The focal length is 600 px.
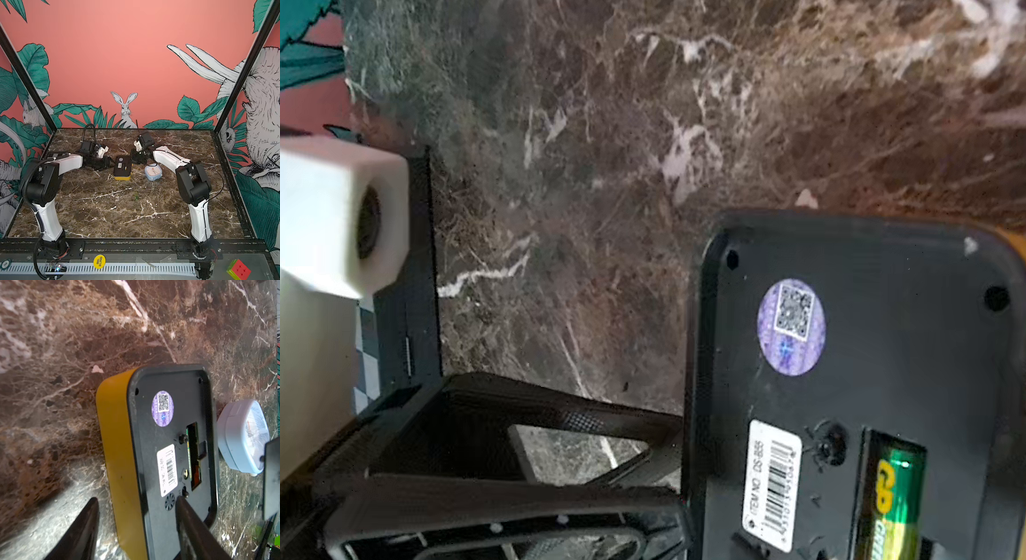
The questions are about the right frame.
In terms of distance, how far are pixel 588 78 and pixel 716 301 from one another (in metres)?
0.150

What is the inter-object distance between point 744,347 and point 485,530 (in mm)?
79

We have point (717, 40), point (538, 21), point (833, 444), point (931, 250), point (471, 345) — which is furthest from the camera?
point (471, 345)

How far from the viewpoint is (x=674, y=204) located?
9.66 inches

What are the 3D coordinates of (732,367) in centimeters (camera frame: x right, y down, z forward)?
(2.3, 2.3, 16.9)

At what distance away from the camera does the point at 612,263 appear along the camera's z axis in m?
0.281

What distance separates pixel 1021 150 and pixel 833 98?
0.203ft

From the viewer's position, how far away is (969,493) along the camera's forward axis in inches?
4.42

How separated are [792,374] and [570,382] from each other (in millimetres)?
178

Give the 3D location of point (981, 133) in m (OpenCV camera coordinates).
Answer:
(0.085, -0.035, 0.147)

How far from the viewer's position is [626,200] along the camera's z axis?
27.0 cm

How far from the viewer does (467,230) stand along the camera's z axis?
15.67 inches

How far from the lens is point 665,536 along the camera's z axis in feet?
0.521

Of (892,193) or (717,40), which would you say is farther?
(717,40)

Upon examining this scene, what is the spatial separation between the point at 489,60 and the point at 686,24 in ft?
0.512

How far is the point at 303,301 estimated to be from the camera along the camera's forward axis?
0.162 m

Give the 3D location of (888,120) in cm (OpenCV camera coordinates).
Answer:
(6.8, -4.2, 17.0)

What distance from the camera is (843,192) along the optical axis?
7.16 inches

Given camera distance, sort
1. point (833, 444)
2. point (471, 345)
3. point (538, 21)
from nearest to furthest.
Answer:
1. point (833, 444)
2. point (538, 21)
3. point (471, 345)

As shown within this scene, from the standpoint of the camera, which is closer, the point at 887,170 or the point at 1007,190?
the point at 1007,190

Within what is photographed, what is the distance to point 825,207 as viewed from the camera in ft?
0.614

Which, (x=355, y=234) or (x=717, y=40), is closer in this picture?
(x=355, y=234)

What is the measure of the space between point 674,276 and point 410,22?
0.945 feet
